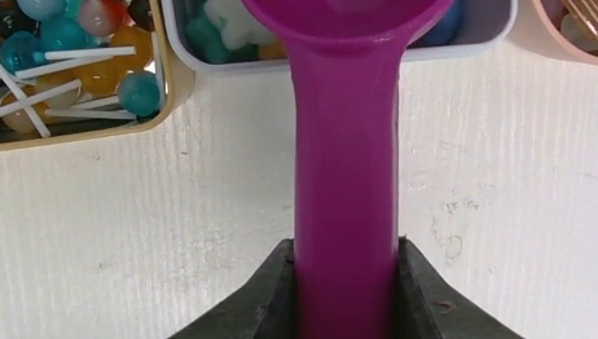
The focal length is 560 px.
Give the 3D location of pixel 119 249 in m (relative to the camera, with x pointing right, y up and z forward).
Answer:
(-0.069, -0.031, 0.223)

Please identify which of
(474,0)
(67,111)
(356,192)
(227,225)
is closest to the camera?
(356,192)

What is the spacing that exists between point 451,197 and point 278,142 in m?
0.07

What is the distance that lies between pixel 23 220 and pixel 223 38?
0.345 ft

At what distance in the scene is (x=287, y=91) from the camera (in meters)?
0.21

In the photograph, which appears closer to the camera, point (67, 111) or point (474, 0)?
point (474, 0)

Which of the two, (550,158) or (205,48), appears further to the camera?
(550,158)

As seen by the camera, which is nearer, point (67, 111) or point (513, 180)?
point (67, 111)

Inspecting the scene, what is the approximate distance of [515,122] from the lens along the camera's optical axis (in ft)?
0.74

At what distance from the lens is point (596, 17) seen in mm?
183

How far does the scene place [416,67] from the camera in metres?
0.22

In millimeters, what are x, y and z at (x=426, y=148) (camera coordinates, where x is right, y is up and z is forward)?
(52, 9, 224)

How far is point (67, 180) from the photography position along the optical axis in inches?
8.49

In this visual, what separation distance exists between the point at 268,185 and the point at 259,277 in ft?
0.35

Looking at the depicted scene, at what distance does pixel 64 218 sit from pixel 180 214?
0.04 metres

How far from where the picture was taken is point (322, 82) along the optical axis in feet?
0.37

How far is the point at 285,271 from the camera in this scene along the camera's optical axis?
4.65 inches

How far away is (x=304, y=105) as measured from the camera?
11.6 cm

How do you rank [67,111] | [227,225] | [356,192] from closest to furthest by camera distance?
[356,192], [67,111], [227,225]

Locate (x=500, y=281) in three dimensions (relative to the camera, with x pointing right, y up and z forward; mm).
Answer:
(90, -50, 239)

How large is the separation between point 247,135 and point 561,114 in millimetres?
130

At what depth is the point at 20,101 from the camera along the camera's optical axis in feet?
0.59

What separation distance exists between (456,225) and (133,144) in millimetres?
133
